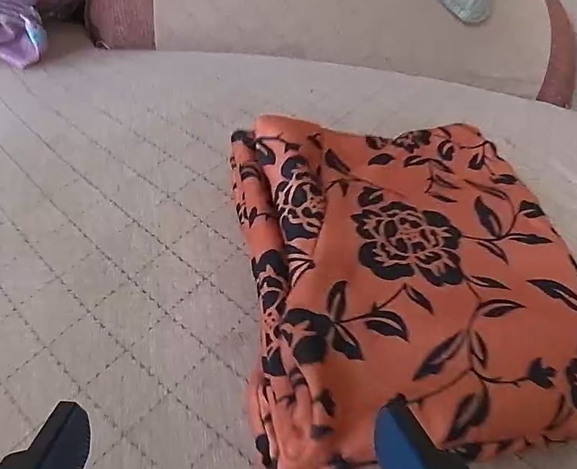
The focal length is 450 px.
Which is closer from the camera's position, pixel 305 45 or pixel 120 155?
pixel 120 155

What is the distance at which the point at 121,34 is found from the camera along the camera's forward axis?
0.53m

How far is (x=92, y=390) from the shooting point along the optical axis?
205 millimetres

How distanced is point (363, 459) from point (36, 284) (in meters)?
0.22

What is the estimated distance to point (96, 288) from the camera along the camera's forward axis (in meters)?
0.25

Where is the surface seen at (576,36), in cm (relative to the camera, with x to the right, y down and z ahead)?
(54.2, -37.7, 65.2)

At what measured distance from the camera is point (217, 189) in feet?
1.11

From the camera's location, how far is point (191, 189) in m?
0.33

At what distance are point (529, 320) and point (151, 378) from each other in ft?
0.69

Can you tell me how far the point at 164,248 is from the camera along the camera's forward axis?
0.28 meters

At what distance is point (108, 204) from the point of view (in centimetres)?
31.1

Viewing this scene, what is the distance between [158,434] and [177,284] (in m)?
0.10

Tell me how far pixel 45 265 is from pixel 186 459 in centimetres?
16.4

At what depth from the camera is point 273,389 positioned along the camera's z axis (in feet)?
0.64

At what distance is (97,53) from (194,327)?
0.42 meters

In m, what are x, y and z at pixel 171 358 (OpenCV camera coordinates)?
(-0.061, 0.065, 0.227)

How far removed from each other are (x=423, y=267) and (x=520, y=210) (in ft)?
0.40

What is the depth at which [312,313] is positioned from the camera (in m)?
0.21

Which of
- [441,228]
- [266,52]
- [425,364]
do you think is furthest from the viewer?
[266,52]

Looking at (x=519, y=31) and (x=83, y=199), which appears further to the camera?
(x=519, y=31)

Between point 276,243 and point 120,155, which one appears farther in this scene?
point 120,155

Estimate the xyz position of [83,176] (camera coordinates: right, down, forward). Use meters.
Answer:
(-0.161, -0.049, 0.332)

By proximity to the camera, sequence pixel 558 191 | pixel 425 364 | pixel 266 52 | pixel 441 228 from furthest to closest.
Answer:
pixel 266 52, pixel 558 191, pixel 441 228, pixel 425 364
